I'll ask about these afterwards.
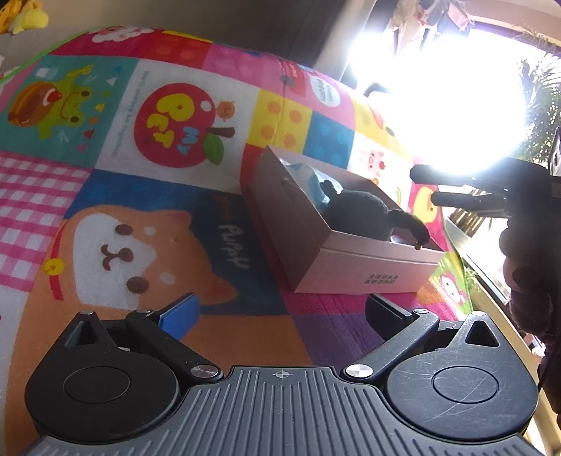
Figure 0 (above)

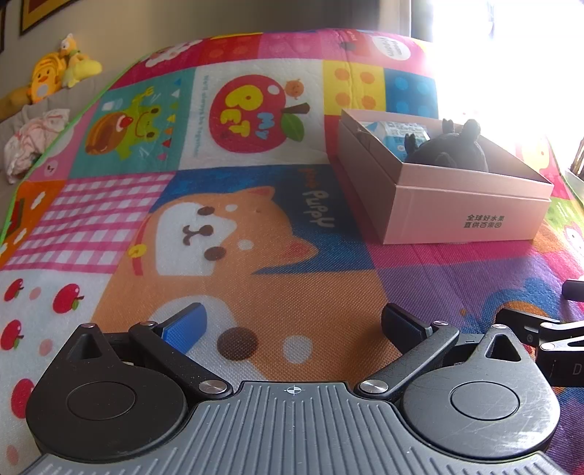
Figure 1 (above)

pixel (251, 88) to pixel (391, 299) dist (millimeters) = 347
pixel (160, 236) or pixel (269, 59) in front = pixel (160, 236)
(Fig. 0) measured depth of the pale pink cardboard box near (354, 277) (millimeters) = 241
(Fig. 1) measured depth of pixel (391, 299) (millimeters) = 164
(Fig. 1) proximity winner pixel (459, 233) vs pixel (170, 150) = pixel (459, 233)
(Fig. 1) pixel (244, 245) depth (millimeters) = 208
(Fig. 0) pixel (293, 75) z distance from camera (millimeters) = 414
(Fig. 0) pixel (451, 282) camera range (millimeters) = 520
